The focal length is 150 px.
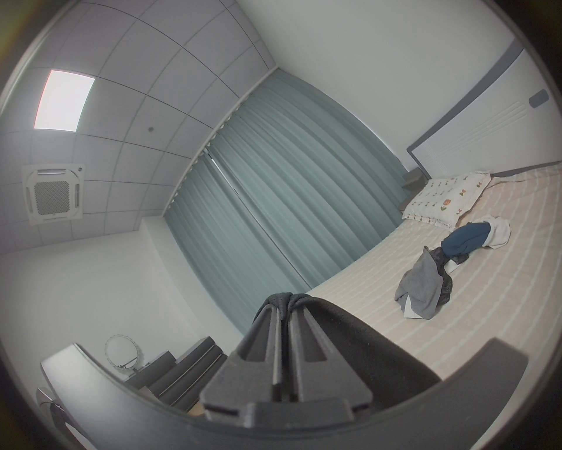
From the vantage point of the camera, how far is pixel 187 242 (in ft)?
7.888

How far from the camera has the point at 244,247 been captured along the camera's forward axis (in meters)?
1.990

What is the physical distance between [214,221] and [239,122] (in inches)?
58.70

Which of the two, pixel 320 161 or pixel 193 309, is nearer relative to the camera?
pixel 320 161

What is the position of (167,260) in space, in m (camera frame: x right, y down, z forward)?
(-1.927, 0.598, 2.173)

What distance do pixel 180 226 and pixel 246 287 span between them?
5.378 ft

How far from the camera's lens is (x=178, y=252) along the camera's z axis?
7.959ft

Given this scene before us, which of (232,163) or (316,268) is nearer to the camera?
(316,268)

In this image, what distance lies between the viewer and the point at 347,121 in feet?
4.664

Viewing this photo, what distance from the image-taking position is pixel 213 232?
2160 mm

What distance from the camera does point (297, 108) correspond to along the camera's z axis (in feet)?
5.189

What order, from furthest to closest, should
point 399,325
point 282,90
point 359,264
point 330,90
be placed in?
point 282,90 > point 330,90 > point 359,264 > point 399,325

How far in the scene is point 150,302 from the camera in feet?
5.761

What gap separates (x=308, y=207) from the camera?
166.9 centimetres

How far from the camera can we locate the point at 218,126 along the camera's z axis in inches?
76.34

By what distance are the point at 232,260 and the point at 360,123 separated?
2395 mm

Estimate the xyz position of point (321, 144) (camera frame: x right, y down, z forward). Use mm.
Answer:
(456, -914, 1554)

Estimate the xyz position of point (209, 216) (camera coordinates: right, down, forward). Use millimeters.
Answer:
(-1083, -141, 2160)

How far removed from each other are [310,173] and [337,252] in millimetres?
923

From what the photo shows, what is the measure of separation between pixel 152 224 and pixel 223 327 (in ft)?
7.401

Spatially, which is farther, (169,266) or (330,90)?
(169,266)

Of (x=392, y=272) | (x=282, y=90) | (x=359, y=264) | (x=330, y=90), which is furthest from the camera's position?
(x=282, y=90)

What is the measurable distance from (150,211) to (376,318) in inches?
134.05
